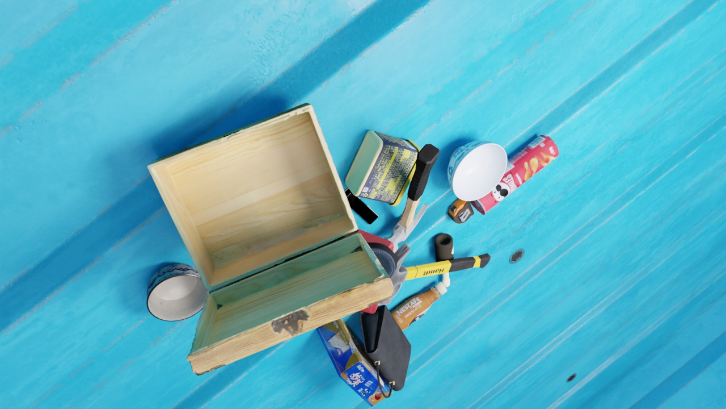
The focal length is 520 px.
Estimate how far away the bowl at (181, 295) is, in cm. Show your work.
Edges: (147, 292), (208, 292)
Real size across the line of sight ≈ 11.9 cm
Size in pixels = 208 − 147 = 61 px
Distance = focal length × real size / size in pixels = 520 × 11.9 / 61 = 101.4 cm
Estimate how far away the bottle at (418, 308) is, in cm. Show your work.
Edges: (395, 321), (443, 284)
Real size across the line of sight ≈ 16.0 cm
Size in pixels = √((443 − 395)² + (321 − 284)²) = 61 px
Distance = focal length × real size / size in pixels = 520 × 16.0 / 61 = 136.4 cm
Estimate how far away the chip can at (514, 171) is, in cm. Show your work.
Edges: (472, 205), (554, 141)
Real size across the line of sight ≈ 24.8 cm
Size in pixels = √((554 − 472)² + (205 − 141)²) = 104 px
Distance = focal length × real size / size in pixels = 520 × 24.8 / 104 = 124.0 cm
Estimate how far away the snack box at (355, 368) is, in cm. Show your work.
Edges: (329, 322), (374, 404)
Real size across the line of sight ≈ 23.5 cm
Size in pixels = √((374 − 329)² + (404 − 322)²) = 94 px
Distance = focal length × real size / size in pixels = 520 × 23.5 / 94 = 130.0 cm
